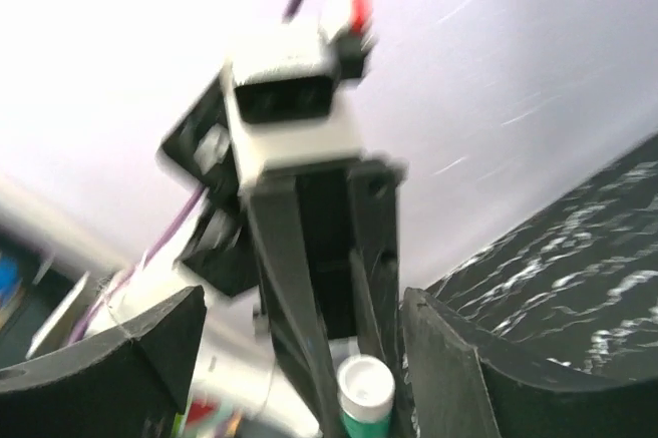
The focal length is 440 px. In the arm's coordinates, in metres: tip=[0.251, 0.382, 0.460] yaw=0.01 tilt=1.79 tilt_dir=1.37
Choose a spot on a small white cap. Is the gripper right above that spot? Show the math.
Small white cap: pixel (366, 380)
Where the gripper would land: (368, 348)
Gap right in the picture ≈ -0.004 m
Gap up in the picture ≈ -0.012 m
Picture right, in the arm's axes = (cos(yaw), sin(yaw)) = (cos(0.01), sin(0.01)) = (1.000, 0.010)
Picture up, in the arm's axes = (-sin(yaw), cos(yaw)) = (-0.010, 1.000)
Move = gap right × picture right + gap up × picture up = -0.004 × (1.000, 0.010) + (-0.012) × (-0.010, 1.000) = (-0.004, -0.012) m
New position = tip + move = (0.251, 0.382) + (-0.004, -0.012) = (0.247, 0.370) m
Distance to move = √((-0.004)² + (-0.012)²) = 0.013 m
Lined up (within 0.02 m)? 0.013 < 0.02, so yes
